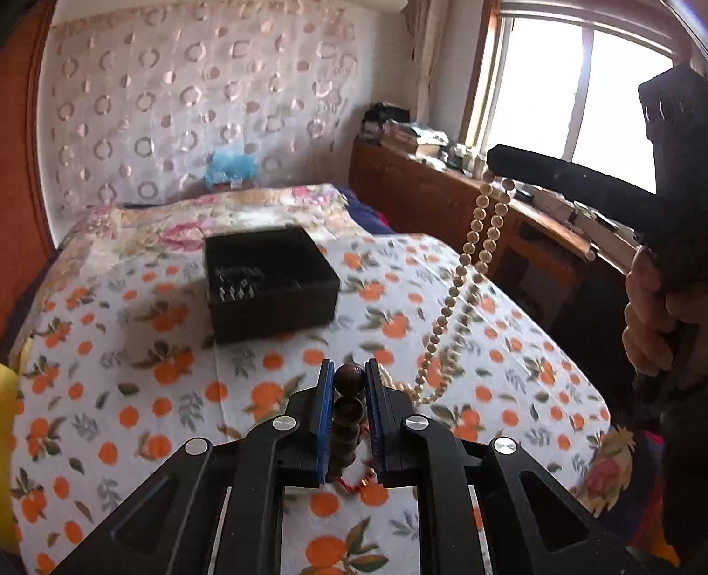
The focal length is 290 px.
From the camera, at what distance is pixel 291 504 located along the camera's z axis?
154 mm

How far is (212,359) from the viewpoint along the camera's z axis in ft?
0.795

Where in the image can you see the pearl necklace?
[463, 278]

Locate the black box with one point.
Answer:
(269,283)

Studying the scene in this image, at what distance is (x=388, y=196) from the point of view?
6.480 ft

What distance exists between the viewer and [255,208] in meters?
1.252

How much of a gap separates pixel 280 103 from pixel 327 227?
49.64 inches

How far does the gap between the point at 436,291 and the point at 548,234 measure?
1.035 metres

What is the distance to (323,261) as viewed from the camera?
30.9 centimetres

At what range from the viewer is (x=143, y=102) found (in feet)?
3.886

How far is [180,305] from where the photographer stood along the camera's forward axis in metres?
0.287

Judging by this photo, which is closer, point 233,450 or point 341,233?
point 233,450

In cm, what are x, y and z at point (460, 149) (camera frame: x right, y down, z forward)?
(73.3, -95.7, 171.9)

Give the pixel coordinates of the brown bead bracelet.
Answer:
(349, 411)

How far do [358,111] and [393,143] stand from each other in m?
0.515

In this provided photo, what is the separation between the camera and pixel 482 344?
328 millimetres

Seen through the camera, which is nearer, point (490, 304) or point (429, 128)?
point (490, 304)

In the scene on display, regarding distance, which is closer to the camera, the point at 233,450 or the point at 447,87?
the point at 233,450

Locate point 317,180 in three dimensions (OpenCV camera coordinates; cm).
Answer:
(-29.3, -87.5, 220.7)

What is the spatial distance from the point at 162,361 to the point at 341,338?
0.186 m
